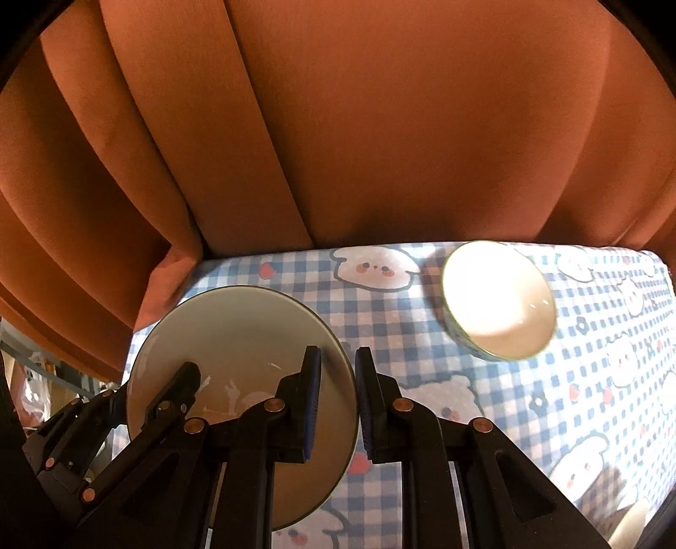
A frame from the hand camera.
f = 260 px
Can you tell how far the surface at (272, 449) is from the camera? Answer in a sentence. The range from the camera to the surface at (272, 449) is 63 millimetres.
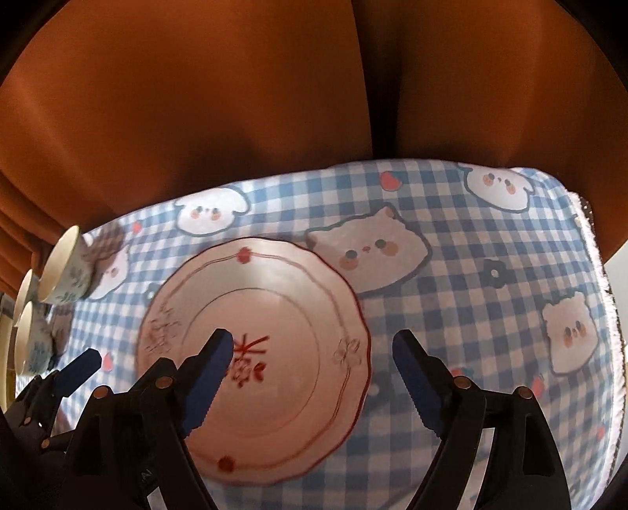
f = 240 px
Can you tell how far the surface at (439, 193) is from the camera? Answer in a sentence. The range from the camera to the surface at (439, 193) is 209 millimetres.
